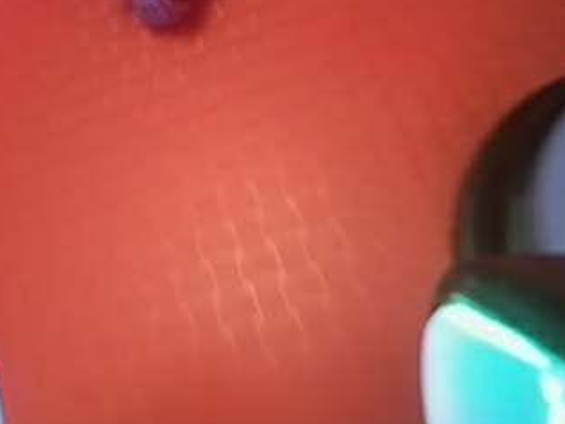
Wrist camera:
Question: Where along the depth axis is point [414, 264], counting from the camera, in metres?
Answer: 0.151

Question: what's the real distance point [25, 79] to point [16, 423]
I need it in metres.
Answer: 0.097

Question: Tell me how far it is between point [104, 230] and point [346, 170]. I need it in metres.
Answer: 0.067

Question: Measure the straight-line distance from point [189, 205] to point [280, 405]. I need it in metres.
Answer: 0.054

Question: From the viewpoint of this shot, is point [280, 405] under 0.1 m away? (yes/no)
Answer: no

